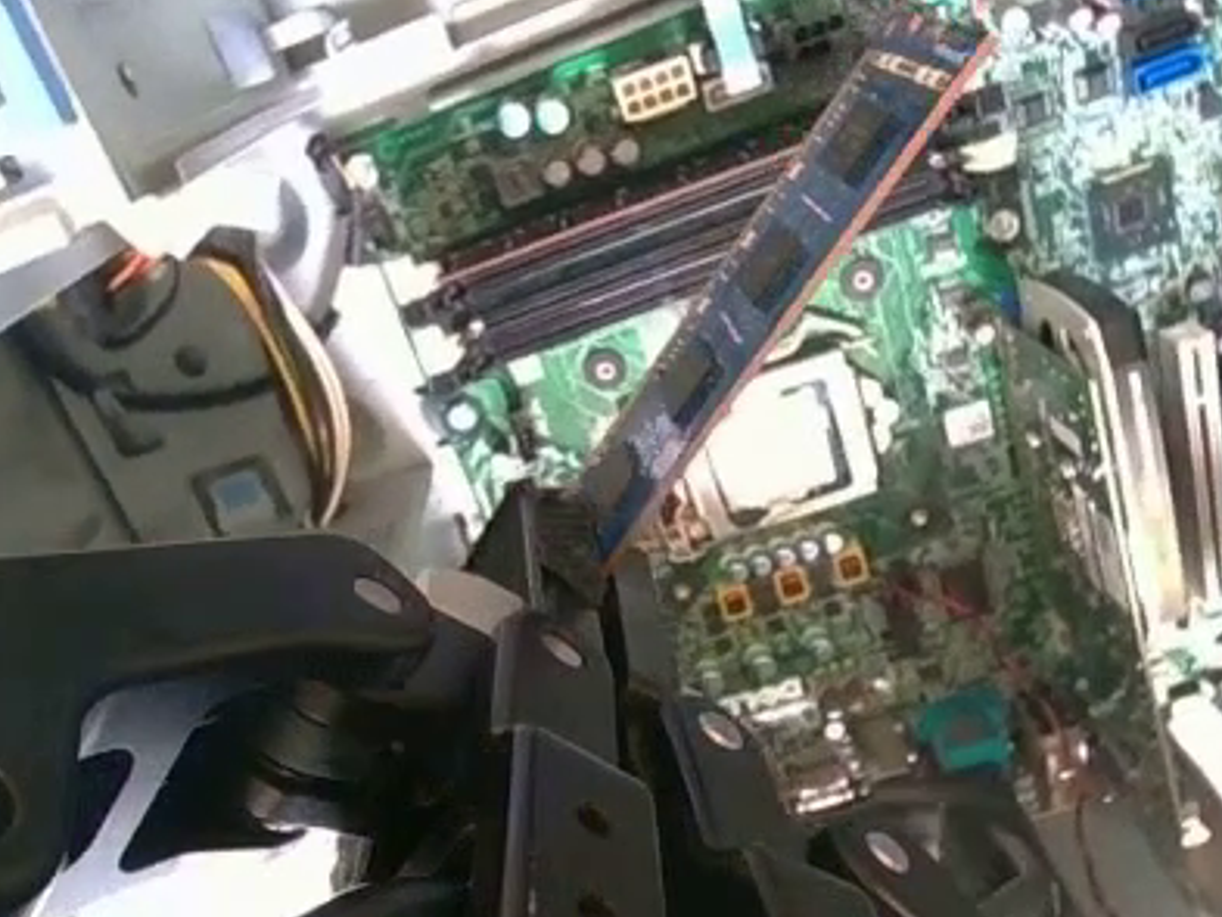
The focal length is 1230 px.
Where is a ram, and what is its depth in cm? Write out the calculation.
Pixel: (778, 268)
Endpoints: (594, 521), (947, 25)
Apparent size = sqrt((947 - 594)^2 + (521 - 25)^2) = 609 px
True size: about 6.9 cm
Depth = focal length * true size / apparent size = 1230 * 6.9 / 609 = 13.9 cm
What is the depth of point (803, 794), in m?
0.42
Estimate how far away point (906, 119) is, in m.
0.13
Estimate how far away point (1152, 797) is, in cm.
35.1
